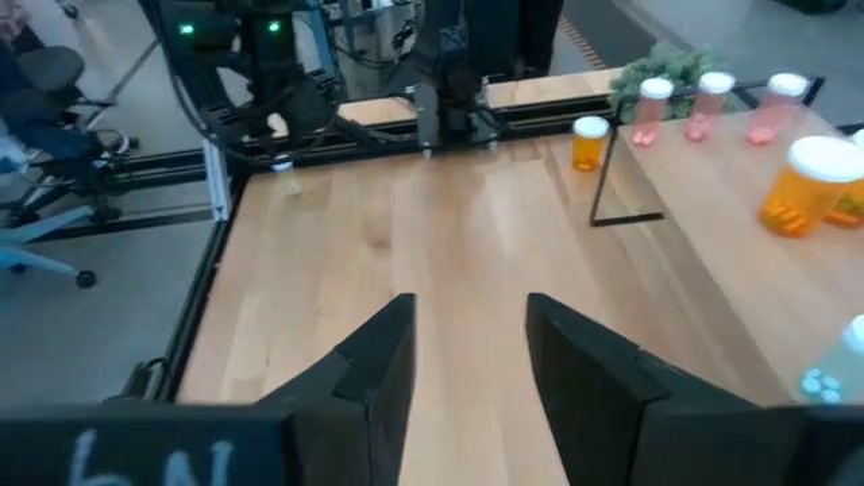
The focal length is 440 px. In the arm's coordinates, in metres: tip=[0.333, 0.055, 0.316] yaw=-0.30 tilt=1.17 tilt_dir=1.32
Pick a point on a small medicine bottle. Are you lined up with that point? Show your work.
Small medicine bottle: at (824, 168)
Going straight down, the gripper lands: below the picture
Error right in the picture ≈ 0.249 m
Error up in the picture ≈ 0.186 m
Picture right, in the arm's axes = (cos(yaw), sin(yaw)) = (cos(-0.30), sin(-0.30)) = (0.955, -0.296)
Picture up, in the arm's axes = (-sin(yaw), cos(yaw)) = (0.296, 0.955)
Move = error right · picture right + error up · picture up = 0.249 · (0.955, -0.296) + 0.186 · (0.296, 0.955) = (0.293, 0.104) m
Goal = tip + move = (0.333, 0.055) + (0.293, 0.104) = (0.626, 0.159) m
Distance to move = √(0.293² + 0.104²) = 0.311 m
Lined up (within 0.02 m)? 0.311 ≥ 0.02, so no
